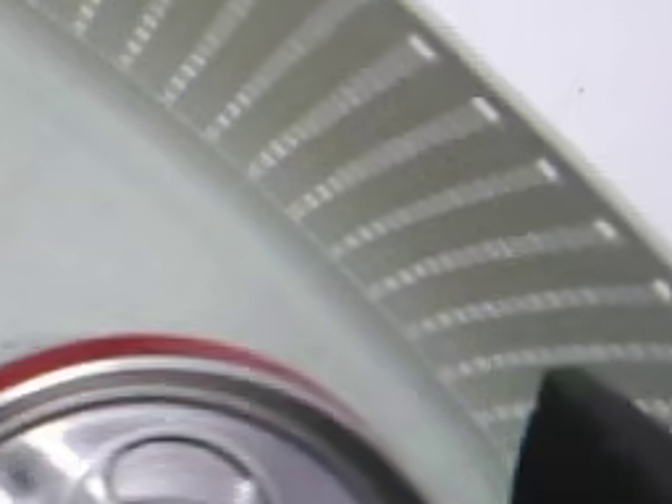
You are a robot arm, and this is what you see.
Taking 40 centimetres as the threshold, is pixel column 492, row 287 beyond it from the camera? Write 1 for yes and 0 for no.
0
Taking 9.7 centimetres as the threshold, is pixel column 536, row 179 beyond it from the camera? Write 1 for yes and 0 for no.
1
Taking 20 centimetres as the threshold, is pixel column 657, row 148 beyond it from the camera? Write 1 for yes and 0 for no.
1
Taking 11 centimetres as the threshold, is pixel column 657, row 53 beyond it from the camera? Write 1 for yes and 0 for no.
1
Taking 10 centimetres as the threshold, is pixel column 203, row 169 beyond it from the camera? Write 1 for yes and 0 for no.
1
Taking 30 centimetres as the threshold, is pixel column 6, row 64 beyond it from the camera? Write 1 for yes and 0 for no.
0
